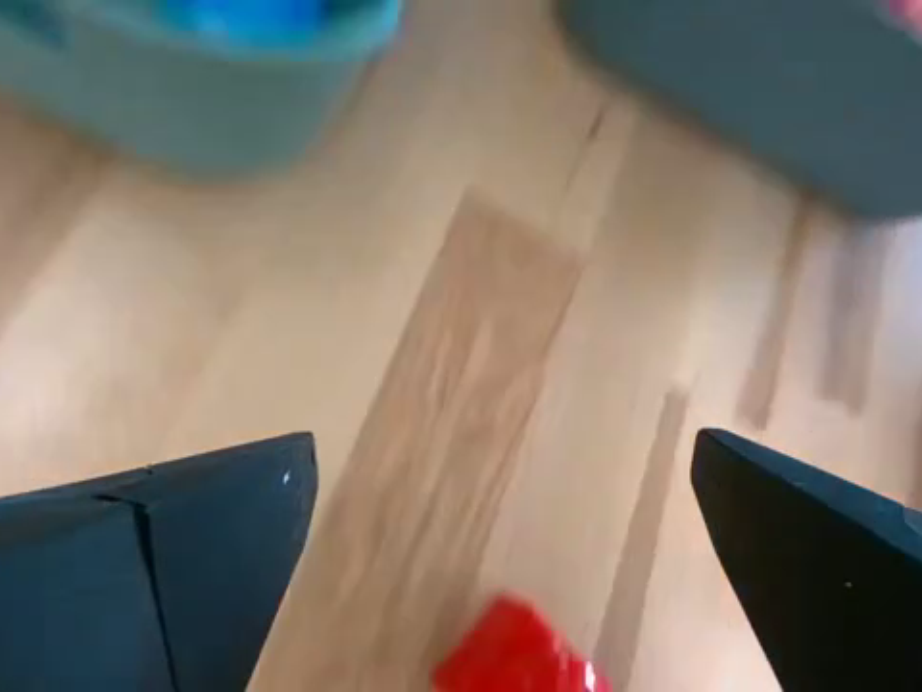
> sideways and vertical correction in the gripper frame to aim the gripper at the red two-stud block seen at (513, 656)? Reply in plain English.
In the end effector's frame, pointing the fingers straight at the red two-stud block seen at (513, 656) calls for a shift of 0.3 in right and 3.1 in down.
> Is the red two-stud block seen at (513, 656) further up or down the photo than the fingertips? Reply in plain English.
In the photo, the red two-stud block seen at (513, 656) appears further down.
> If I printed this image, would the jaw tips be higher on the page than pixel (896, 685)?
Yes.
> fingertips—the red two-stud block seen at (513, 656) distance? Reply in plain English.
The red two-stud block seen at (513, 656) is located 3.4 in from the end effector's fingertips.
